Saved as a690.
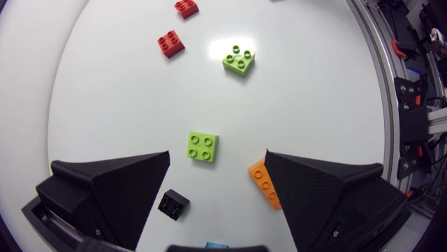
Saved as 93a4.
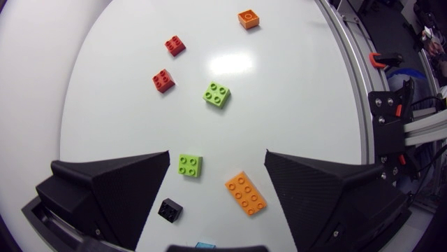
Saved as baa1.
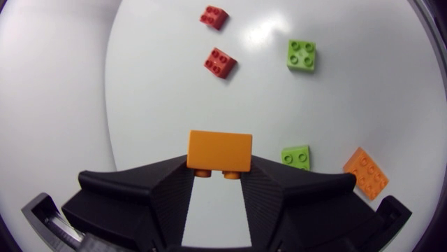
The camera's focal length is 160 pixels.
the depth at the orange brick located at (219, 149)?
7.6 centimeters
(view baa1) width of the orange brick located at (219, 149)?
1.9 centimeters
